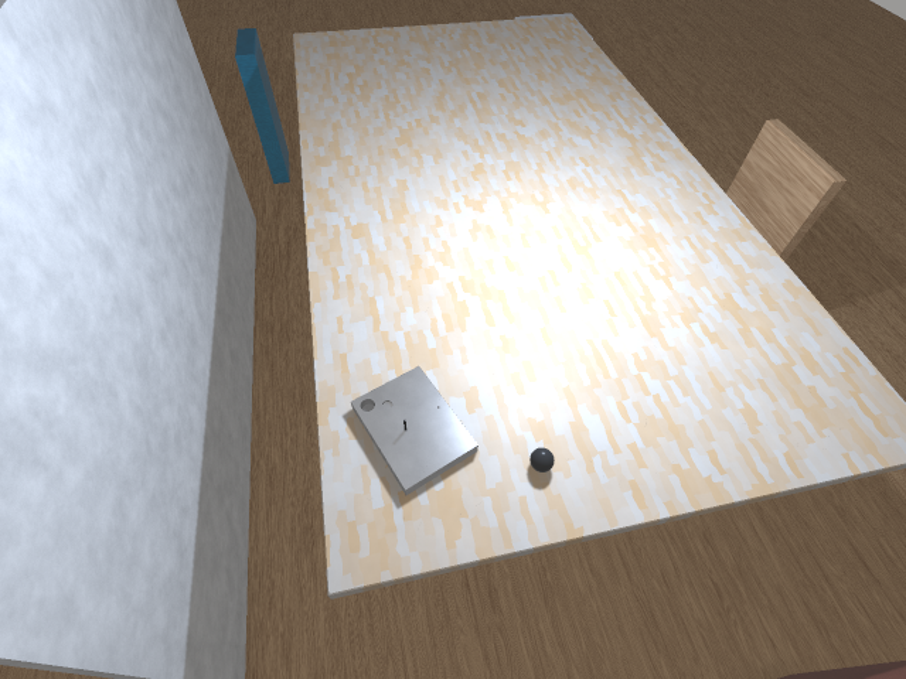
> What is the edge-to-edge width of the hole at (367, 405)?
2.5 cm
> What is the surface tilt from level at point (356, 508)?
0 deg
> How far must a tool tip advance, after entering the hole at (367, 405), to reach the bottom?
1.8 cm
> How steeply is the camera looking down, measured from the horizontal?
53 deg
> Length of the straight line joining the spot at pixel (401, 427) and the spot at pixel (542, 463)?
23.9 cm
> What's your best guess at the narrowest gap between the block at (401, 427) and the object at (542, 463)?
8.6 cm
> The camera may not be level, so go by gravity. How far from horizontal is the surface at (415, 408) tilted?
0 deg
